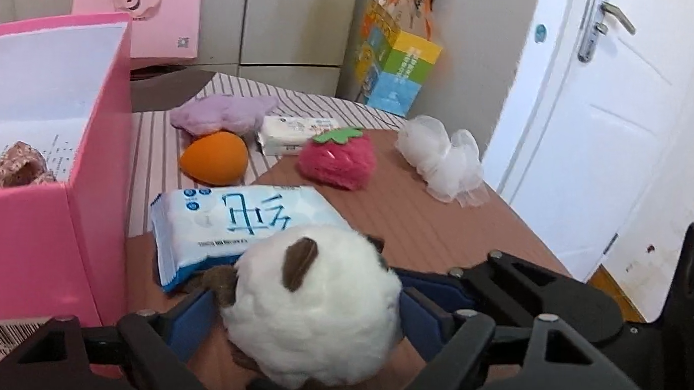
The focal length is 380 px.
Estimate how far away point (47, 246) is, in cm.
8.8
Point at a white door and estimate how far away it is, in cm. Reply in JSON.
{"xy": [601, 97], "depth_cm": 64.7}
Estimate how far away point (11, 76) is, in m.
0.266
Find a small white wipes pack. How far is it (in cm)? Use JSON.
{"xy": [294, 135], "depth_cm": 33.4}
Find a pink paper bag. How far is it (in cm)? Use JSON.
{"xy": [141, 9], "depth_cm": 72.3}
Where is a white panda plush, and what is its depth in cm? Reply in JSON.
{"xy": [314, 313], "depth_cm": 12.5}
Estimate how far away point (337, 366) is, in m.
0.126
